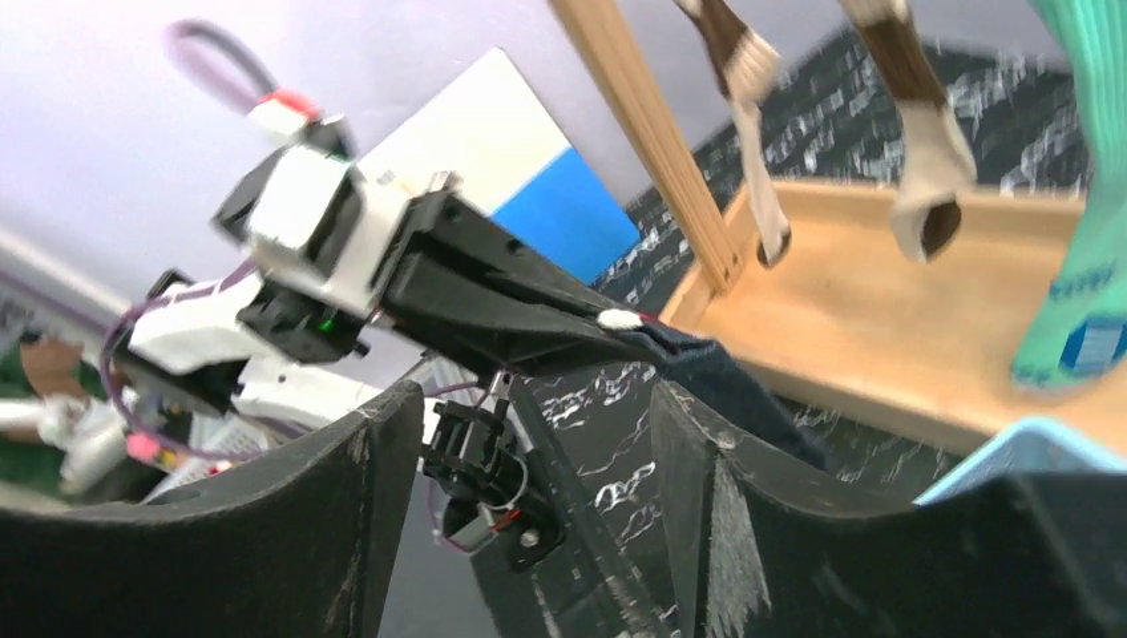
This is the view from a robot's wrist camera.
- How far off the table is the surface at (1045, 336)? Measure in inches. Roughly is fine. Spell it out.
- four inches
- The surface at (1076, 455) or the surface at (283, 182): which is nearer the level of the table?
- the surface at (1076, 455)
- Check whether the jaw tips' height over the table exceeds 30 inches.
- no
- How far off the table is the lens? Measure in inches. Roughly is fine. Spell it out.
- twenty-one inches
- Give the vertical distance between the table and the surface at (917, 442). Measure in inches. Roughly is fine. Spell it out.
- zero inches
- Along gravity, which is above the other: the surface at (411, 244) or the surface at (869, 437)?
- the surface at (411, 244)
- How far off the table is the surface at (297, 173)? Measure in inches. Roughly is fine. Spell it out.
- eighteen inches
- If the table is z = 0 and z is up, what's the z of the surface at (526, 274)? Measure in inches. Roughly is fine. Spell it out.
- fifteen inches
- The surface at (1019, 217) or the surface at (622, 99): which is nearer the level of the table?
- the surface at (1019, 217)
